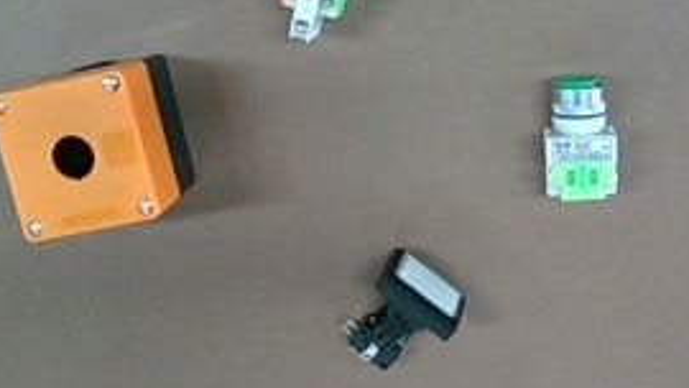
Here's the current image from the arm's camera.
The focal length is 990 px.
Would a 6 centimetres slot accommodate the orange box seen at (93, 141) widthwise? No
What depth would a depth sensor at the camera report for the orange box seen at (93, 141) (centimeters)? Approximately 48.4 centimetres
